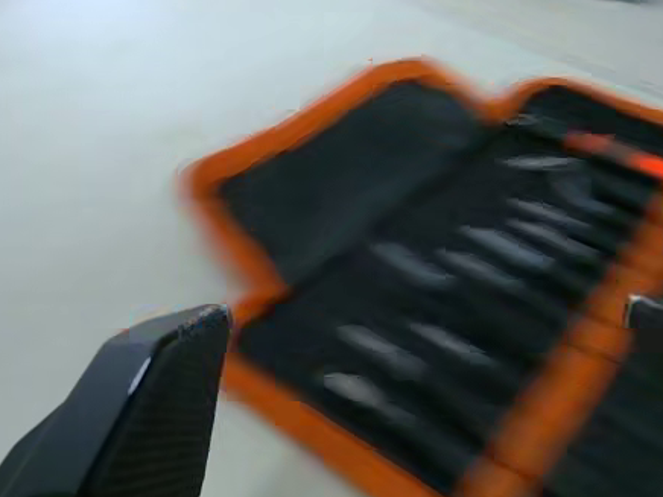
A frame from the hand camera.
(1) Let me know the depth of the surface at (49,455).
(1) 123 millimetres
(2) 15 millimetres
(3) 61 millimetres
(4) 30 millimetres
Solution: (3)
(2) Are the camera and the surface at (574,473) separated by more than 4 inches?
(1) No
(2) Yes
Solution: (2)
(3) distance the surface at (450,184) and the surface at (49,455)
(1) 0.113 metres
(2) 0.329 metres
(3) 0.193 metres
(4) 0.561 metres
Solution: (3)
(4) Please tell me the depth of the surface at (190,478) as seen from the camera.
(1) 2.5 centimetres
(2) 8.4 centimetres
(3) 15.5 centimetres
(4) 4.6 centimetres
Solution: (2)
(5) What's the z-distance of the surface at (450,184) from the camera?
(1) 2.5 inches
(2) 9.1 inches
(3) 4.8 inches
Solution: (2)
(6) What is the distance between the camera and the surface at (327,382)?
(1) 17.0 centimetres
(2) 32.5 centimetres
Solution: (1)
